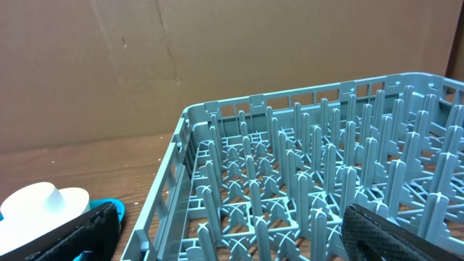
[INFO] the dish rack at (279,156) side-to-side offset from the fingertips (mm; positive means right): 77
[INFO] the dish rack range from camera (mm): 374
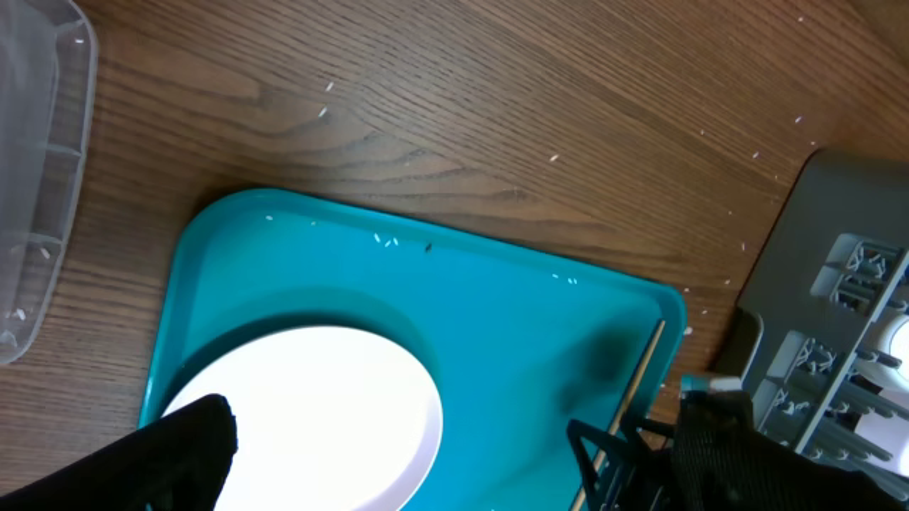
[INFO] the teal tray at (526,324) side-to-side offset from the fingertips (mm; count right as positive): 55
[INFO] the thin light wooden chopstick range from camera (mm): 423
